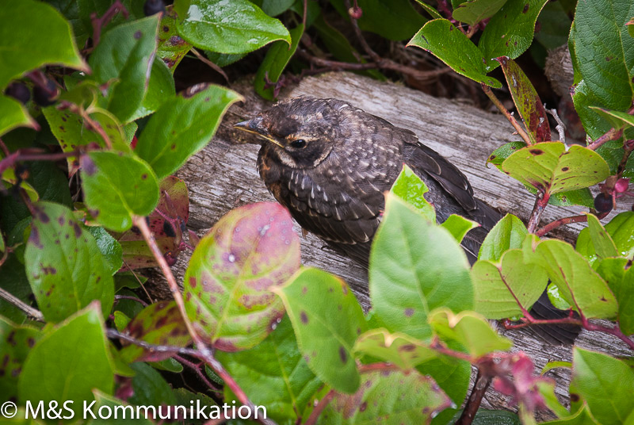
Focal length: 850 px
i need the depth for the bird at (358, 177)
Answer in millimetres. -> 425
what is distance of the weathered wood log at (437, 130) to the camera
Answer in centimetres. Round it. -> 48
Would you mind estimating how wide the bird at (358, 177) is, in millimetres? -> 69
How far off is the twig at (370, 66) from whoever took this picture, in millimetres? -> 508
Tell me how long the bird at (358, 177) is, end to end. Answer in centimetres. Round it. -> 20
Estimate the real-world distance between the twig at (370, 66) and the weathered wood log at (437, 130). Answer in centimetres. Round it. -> 6
